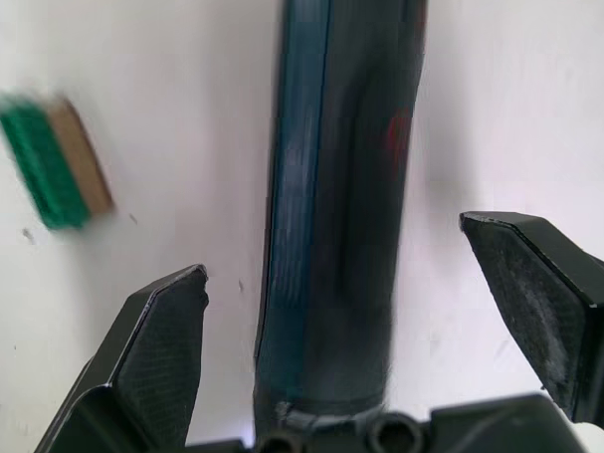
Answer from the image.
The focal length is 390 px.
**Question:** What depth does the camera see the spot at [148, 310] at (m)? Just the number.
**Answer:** 0.08

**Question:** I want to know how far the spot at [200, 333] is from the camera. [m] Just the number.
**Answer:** 0.10

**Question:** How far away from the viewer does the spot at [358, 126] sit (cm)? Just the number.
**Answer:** 9

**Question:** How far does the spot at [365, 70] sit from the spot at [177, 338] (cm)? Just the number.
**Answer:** 7

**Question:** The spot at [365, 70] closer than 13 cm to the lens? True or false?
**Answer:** true

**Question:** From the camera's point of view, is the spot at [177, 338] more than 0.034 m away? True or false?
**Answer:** true

